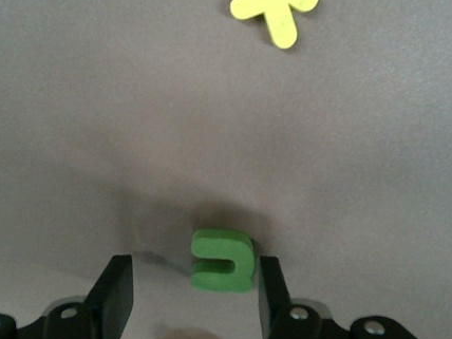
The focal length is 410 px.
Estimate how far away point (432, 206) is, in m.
0.154
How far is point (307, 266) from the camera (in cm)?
16.2
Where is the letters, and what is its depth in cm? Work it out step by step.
Position in the image: (224, 259)
Edges: (223, 229), (223, 292)
Span in pixels = 292 - 229 = 63 px
Physical span ≈ 2.4 cm
Depth = focal length × physical span / span in pixels = 410 × 2.4 / 63 = 15.6 cm
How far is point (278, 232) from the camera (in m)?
0.159
